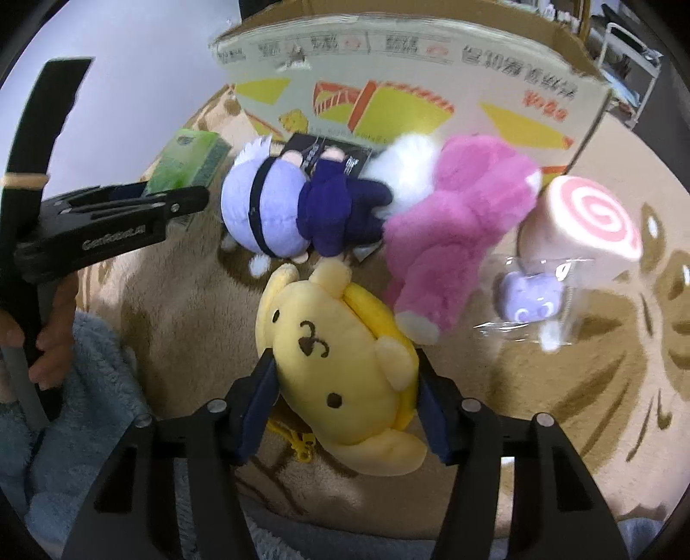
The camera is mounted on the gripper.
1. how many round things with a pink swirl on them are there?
just one
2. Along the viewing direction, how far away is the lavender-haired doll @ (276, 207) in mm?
131 mm or so.
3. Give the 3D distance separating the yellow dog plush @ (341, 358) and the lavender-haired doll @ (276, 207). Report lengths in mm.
Straight line: 84 mm.
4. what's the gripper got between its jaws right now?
it's got a yellow plush toy with floppy ears between its jaws.
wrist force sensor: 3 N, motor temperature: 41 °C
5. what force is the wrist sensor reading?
the wrist force sensor reads 3 N.
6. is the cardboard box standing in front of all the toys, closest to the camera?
no, the box is behind the toys.
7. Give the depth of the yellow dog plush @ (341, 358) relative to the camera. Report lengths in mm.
93 mm.
